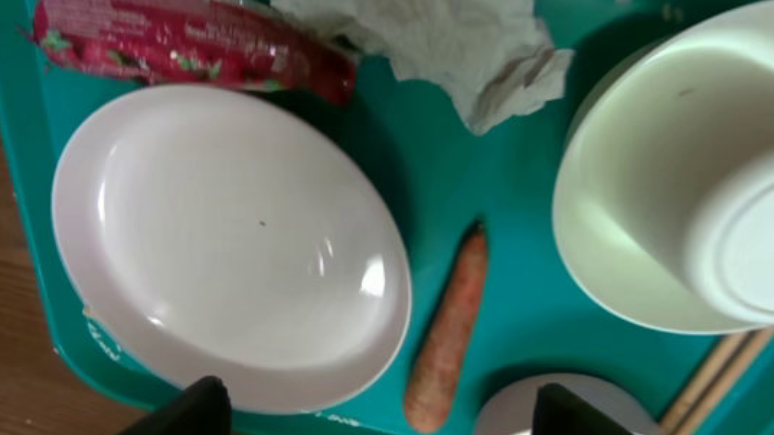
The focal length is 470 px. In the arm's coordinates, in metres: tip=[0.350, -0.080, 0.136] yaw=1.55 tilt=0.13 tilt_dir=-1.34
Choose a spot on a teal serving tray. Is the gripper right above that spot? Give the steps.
Teal serving tray: at (450, 176)
Where the gripper would land: (421, 169)
Offset right in the picture ≈ 0.013 m
Offset up in the picture ≈ -0.003 m
Picture right, in the arm's axes = (cos(yaw), sin(yaw)) = (cos(1.55), sin(1.55)) = (0.021, 1.000)
Picture up, in the arm's axes = (-sin(yaw), cos(yaw)) = (-1.000, 0.021)
Move = offset right · picture right + offset up · picture up = 0.013 · (0.021, 1.000) + (-0.003) · (-1.000, 0.021) = (0.003, 0.013) m
Target = tip + move = (0.350, -0.080) + (0.003, 0.013) = (0.353, -0.067) m
Length of the move = √(0.003² + 0.013²) = 0.013 m
Lined up (within 0.02 m)? 0.013 < 0.02, so yes
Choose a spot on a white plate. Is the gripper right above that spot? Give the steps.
White plate: at (229, 239)
Where the gripper would land: (421, 169)
Offset right in the picture ≈ -0.098 m
Offset up in the picture ≈ -0.044 m
Picture right, in the arm's axes = (cos(yaw), sin(yaw)) = (cos(1.55), sin(1.55)) = (0.021, 1.000)
Picture up, in the arm's axes = (-sin(yaw), cos(yaw)) = (-1.000, 0.021)
Move = offset right · picture right + offset up · picture up = -0.098 · (0.021, 1.000) + (-0.044) · (-1.000, 0.021) = (0.042, -0.099) m
Target = tip + move = (0.350, -0.080) + (0.042, -0.099) = (0.392, -0.179) m
Length of the move = √(0.042² + (-0.099)²) = 0.108 m
Lined up (within 0.02 m)? 0.108 ≥ 0.02, so no
